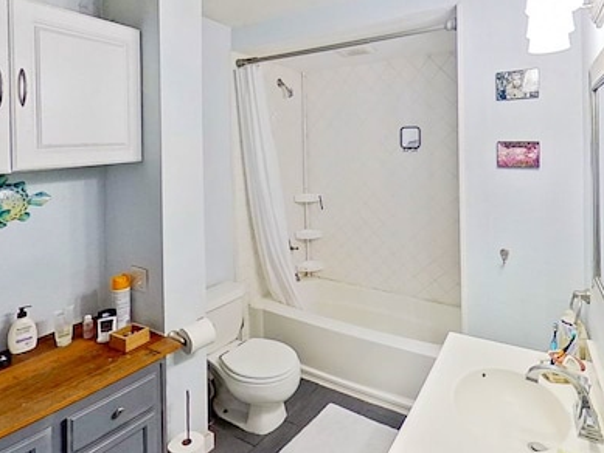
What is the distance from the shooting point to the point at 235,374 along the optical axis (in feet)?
7.84

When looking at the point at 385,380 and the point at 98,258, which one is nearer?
the point at 98,258

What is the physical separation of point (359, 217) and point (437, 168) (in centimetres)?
74

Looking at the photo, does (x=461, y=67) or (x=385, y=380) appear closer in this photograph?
(x=461, y=67)

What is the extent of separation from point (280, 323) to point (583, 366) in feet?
6.13

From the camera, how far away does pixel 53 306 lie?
2.04 meters

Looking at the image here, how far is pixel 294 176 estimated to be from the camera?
3682mm

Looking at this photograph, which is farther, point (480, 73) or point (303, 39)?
point (303, 39)

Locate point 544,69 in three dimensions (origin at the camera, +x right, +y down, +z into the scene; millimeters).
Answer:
(1061, -689, 1956)

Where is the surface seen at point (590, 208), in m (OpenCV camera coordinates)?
(1.07, -0.07, 1.65)

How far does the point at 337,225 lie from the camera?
375cm

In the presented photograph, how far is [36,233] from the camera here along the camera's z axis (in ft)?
6.44

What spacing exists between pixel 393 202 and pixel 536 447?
2247 millimetres

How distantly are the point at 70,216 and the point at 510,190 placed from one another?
6.66 feet

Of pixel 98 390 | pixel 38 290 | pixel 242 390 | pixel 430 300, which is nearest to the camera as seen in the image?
pixel 98 390

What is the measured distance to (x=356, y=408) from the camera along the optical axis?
264cm

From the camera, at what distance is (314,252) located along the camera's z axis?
3862 mm

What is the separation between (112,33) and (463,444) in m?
1.95

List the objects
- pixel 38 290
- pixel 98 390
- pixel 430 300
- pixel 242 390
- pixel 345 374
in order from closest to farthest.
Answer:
1. pixel 98 390
2. pixel 38 290
3. pixel 242 390
4. pixel 345 374
5. pixel 430 300

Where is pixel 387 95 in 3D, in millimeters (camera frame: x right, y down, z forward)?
(643, -984, 3368)

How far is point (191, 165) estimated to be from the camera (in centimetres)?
209

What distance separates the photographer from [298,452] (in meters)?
2.28

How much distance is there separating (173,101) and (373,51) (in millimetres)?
1628
